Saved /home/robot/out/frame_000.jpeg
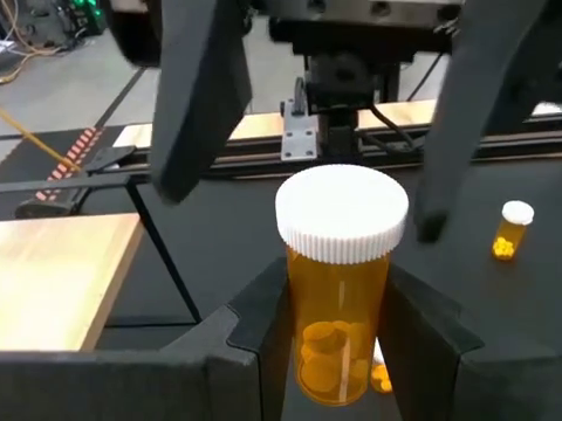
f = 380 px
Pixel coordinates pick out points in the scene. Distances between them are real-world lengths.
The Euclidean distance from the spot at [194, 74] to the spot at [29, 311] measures 214 mm.
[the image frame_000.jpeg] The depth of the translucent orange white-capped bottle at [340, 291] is 79 mm.
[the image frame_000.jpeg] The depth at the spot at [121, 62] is 3293 mm.
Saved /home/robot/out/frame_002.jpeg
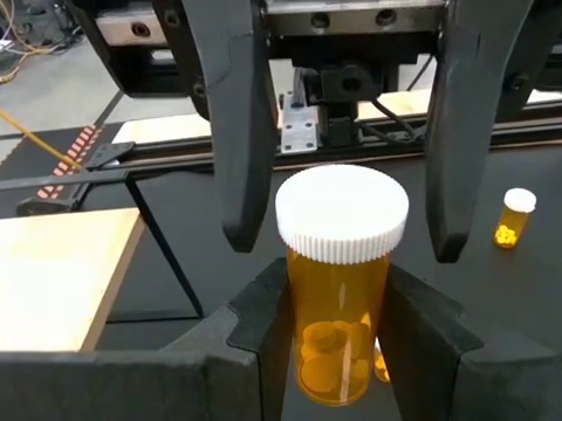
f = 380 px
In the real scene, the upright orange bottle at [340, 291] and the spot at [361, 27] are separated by 78 mm, point to point.
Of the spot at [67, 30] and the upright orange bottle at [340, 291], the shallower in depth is the upright orange bottle at [340, 291].
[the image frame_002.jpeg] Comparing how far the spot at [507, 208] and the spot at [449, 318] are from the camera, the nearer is the spot at [449, 318].
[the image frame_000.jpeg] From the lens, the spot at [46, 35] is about 3757 mm away.
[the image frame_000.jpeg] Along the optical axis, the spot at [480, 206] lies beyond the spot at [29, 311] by 211 mm.
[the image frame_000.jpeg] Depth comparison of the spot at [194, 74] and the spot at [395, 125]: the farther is the spot at [395, 125].
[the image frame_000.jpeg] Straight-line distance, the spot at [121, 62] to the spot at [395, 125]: 3349 mm.
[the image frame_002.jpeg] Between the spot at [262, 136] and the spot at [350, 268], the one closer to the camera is the spot at [350, 268].
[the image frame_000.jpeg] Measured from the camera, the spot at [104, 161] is 587 mm away.
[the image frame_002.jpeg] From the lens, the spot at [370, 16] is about 106 mm away.
